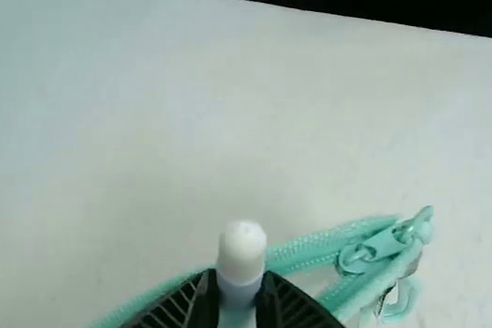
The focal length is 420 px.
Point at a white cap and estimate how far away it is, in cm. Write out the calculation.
Location: (242, 249)
Edge pixels: (218, 250), (265, 255)
Size in the image = sqrt((265 - 218)^2 + (255 - 250)^2) = 47 px
Actual size: about 1.5 cm
Depth = focal length * actual size / size in the image = 420 * 1.5 / 47 = 13.4 cm
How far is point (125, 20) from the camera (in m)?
0.413
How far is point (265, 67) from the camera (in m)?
0.375
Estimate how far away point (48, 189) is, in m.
0.370
